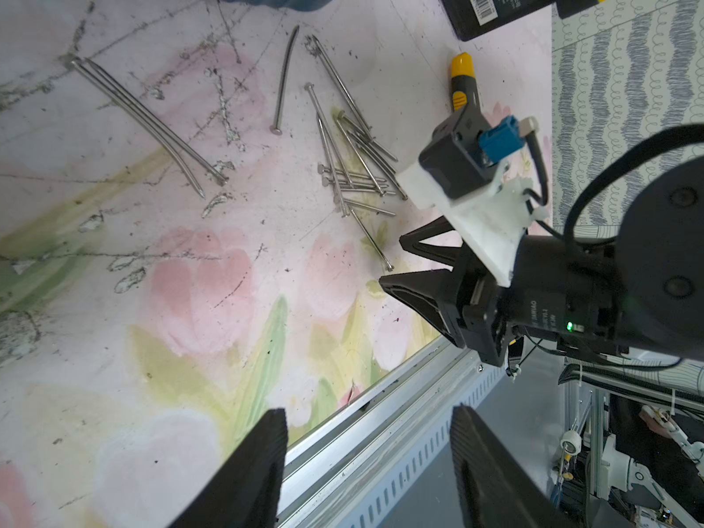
Prompt: Advance the TCP 13 centimetres along its approach direction: would it remain short of the yellow-and-black utility knife at 461,82?
Response: yes

Prompt: which way in the cam pic up or down so the jaws face the yellow-and-black utility knife at 461,82
Response: up

Prompt: What's the left-right separation from the fingertips to the yellow-and-black utility knife at 461,82?
Response: 10.2 centimetres right

